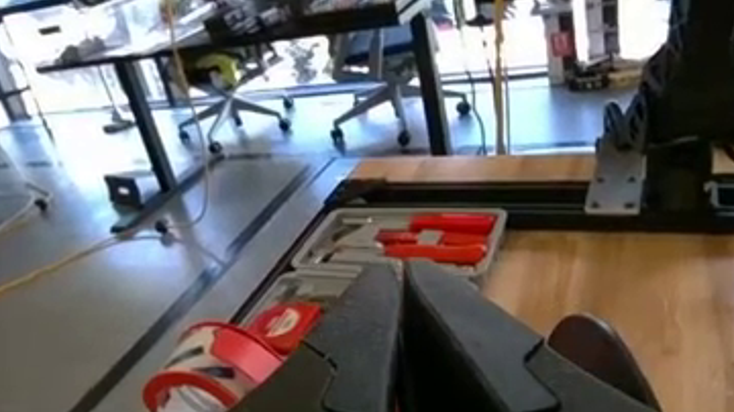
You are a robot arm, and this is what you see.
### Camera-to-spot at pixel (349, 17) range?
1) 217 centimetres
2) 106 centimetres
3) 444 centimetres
1)

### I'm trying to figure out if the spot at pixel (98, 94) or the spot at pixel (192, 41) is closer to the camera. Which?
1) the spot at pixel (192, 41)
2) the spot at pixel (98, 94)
1)

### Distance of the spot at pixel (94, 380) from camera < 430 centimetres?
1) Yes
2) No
1)

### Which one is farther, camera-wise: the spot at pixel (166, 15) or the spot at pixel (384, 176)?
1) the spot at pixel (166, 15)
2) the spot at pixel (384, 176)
1)

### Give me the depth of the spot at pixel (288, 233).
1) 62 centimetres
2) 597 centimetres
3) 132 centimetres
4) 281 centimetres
4)

